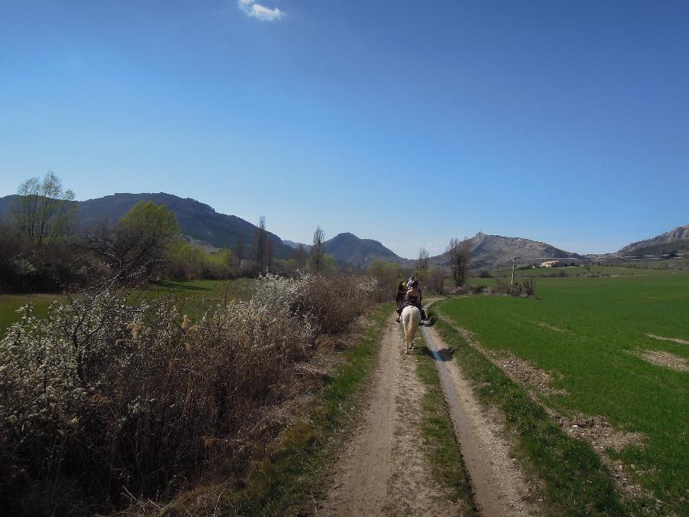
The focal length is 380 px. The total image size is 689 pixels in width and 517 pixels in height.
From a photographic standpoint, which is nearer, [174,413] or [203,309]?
[174,413]

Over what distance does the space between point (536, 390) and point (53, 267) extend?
28.6 meters

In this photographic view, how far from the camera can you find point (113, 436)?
16.9 ft

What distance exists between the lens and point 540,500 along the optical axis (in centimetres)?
512

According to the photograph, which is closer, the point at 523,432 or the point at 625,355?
the point at 523,432

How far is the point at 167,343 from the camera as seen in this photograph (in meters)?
6.79

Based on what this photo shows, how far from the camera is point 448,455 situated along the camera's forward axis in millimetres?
6320

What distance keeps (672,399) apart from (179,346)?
10910 millimetres

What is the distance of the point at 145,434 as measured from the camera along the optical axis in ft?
18.2

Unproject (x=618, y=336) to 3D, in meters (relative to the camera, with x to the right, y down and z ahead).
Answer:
(13.75, 3.92, 19.06)

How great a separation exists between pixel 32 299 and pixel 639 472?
2393 centimetres

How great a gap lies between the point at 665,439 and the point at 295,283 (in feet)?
45.4

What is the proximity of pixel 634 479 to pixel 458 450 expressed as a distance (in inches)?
98.1

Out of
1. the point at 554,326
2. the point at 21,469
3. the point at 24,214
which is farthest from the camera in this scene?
the point at 24,214

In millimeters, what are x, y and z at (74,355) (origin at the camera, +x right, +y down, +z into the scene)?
(-3909, 1408, 5496)

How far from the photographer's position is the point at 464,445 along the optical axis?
6.89 metres

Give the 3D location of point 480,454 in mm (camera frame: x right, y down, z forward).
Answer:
(2343, 3379, 6543)

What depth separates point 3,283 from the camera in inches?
966

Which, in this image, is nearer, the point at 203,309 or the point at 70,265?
the point at 203,309

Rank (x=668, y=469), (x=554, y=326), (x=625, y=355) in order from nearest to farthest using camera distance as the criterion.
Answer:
(x=668, y=469) < (x=625, y=355) < (x=554, y=326)

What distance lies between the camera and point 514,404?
8.64 meters

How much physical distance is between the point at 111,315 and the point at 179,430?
2.16 metres

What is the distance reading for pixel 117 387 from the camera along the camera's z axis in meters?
5.55
